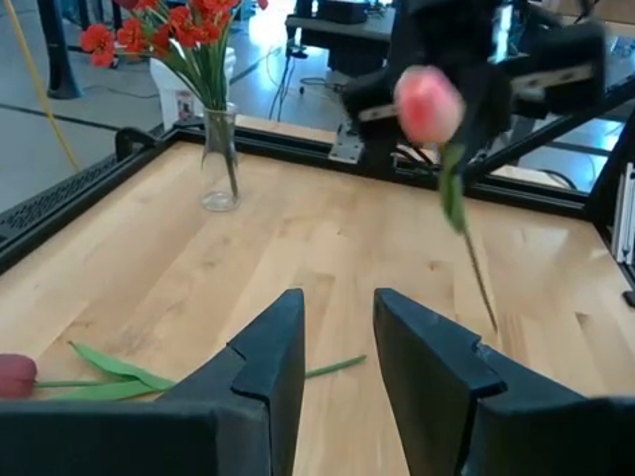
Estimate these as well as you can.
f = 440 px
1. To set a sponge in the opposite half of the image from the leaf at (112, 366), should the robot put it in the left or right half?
right
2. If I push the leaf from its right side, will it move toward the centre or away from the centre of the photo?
away from the centre
